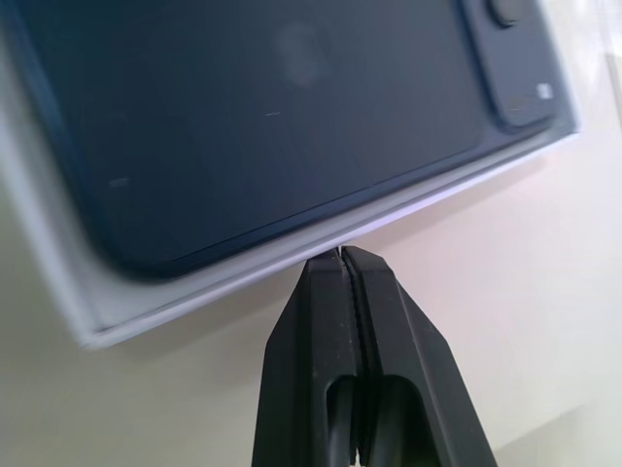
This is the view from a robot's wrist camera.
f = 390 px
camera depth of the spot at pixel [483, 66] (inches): 5.0
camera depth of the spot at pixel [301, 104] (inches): 3.7
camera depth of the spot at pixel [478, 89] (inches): 5.0
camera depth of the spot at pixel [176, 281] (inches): 3.4
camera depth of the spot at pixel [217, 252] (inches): 3.4
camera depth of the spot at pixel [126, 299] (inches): 3.2
